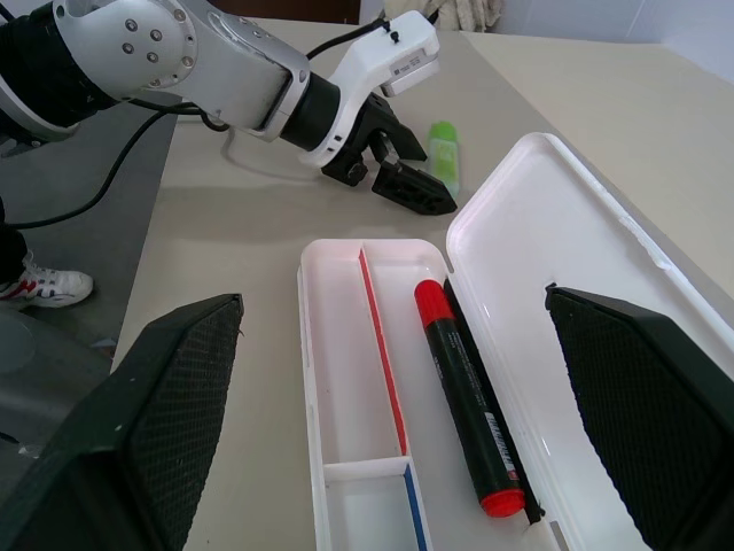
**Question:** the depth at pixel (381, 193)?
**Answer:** 32.2 cm

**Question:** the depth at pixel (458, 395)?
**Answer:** 21.0 cm

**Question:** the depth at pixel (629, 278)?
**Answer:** 17.2 cm

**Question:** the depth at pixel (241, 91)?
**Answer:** 26.4 cm

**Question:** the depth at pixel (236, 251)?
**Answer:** 28.7 cm

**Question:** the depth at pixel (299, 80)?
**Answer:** 27.3 cm

